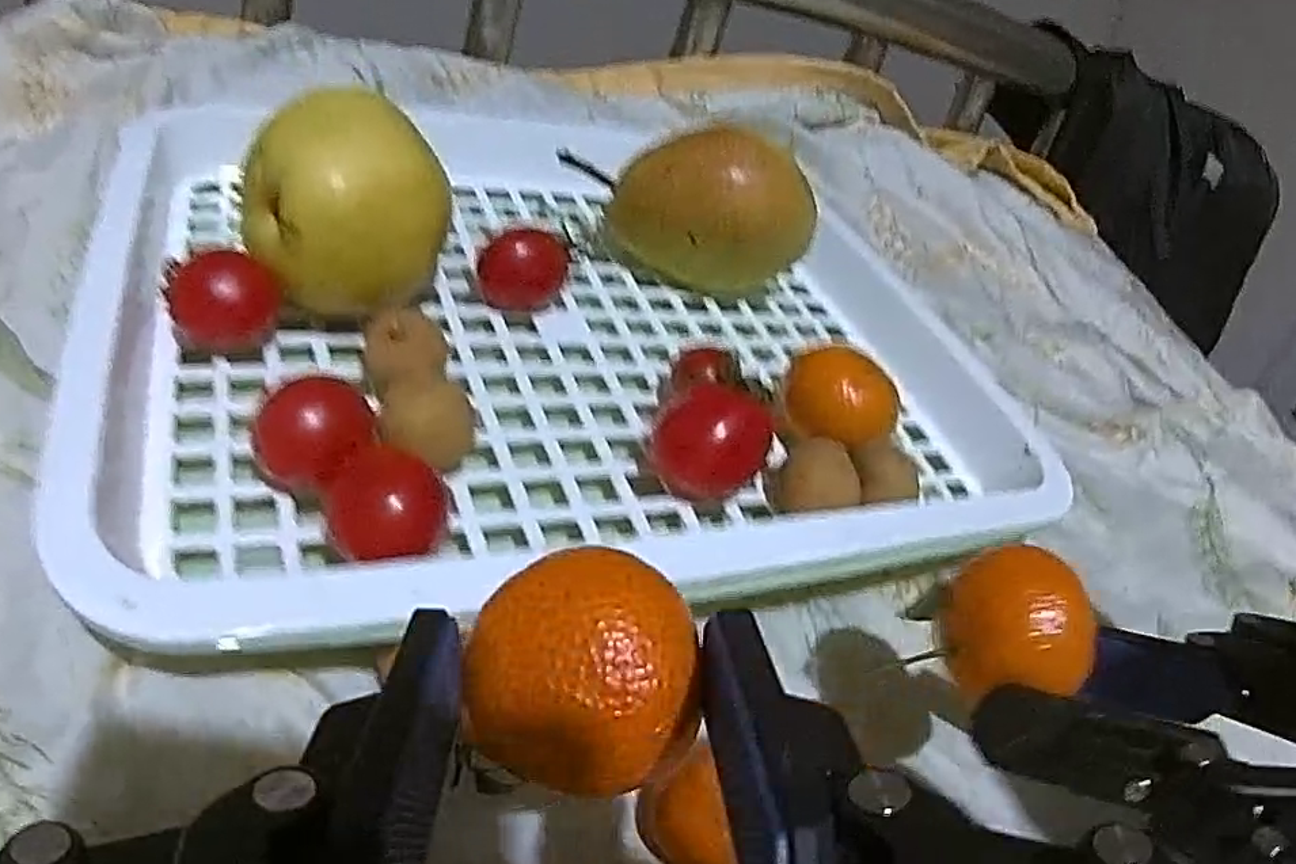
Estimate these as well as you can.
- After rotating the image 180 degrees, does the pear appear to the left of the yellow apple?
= yes
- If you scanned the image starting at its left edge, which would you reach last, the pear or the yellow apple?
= the pear
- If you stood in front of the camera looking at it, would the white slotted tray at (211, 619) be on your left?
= no
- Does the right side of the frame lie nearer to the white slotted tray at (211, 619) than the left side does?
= no
